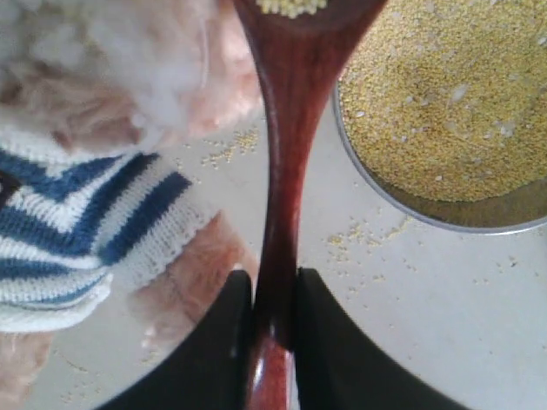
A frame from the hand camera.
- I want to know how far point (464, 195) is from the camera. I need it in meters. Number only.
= 0.217
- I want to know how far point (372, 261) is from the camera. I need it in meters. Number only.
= 0.267
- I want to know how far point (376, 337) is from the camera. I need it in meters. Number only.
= 0.277
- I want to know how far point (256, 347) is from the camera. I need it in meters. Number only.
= 0.107
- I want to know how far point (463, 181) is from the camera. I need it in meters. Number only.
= 0.216
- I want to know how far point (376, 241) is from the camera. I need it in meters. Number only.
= 0.264
